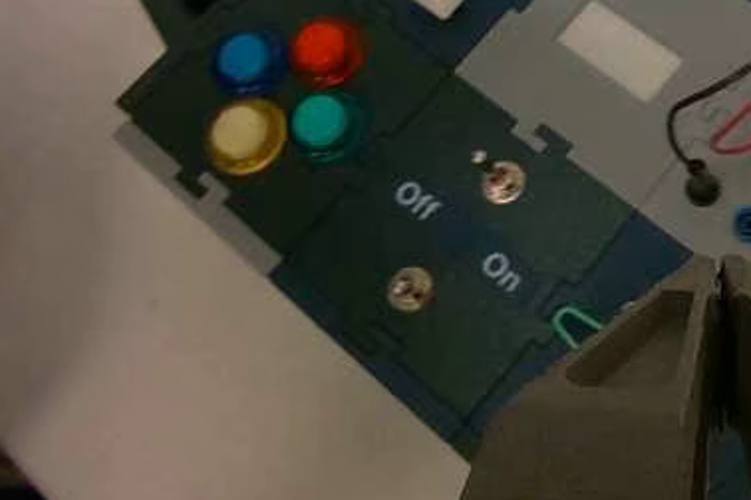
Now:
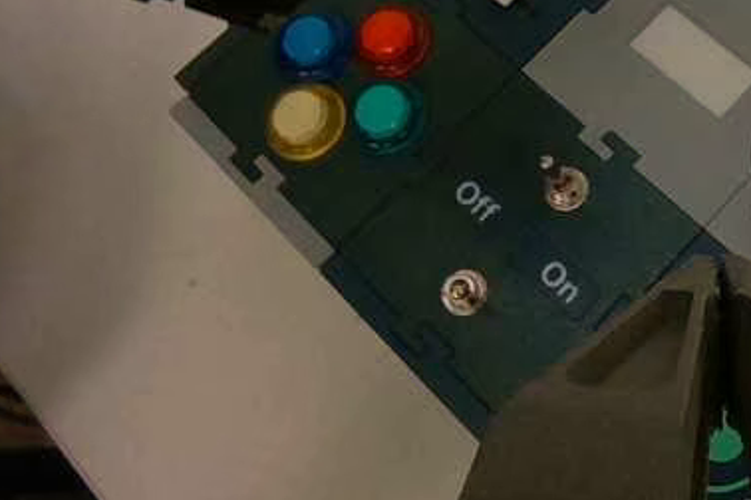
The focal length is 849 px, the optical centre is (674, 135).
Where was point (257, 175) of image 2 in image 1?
[202, 191]
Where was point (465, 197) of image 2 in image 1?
[406, 197]
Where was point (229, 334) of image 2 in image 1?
[190, 351]
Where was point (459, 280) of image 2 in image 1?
[404, 278]
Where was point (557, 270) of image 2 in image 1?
[498, 261]
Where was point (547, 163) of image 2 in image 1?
[479, 158]
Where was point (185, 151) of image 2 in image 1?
[136, 177]
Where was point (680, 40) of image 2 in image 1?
[605, 32]
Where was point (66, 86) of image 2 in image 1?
[13, 121]
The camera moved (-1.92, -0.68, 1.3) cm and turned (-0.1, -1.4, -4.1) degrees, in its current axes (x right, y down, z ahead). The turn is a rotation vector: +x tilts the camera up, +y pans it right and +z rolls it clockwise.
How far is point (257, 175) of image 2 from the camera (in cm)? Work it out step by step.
Same point in image 1: (202, 191)
Lens distortion: small
With the camera's turn undone = (202, 191) rotated by (0.1, 1.4, 4.1) degrees = (226, 156)
Parallax in x = 226 − 257 = -31 px
Pixels from centre = 226 − 674 = -448 px
Depth = (focal length × move right − pixels from centre × move ahead) / parallax = (849 × (-1.92) − (-448) × 1.3) / (-31) = (-1630.08 − (-582.4)) / (-31) = -1047.68 / (-31) = 33.8 cm
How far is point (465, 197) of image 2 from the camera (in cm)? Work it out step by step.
Same point in image 1: (406, 197)
Lens distortion: small
With the camera's turn undone = (406, 197) rotated by (0.1, 1.4, 4.1) degrees = (425, 177)
Parallax in x = 425 − 465 = -40 px
Pixels from centre = 425 − 674 = -249 px
Depth = (focal length × move right − pixels from centre × move ahead) / parallax = (849 × (-1.92) − (-249) × 1.3) / (-40) = (-1630.08 − (-323.7)) / (-40) = -1306.38 / (-40) = 32.7 cm
